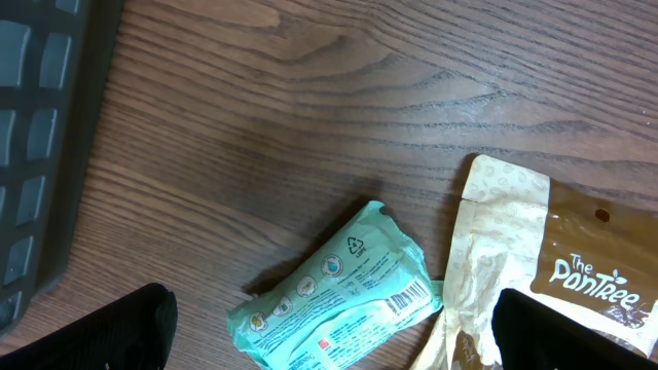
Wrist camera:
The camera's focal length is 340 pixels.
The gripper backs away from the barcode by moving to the left.
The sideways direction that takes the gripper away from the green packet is left.
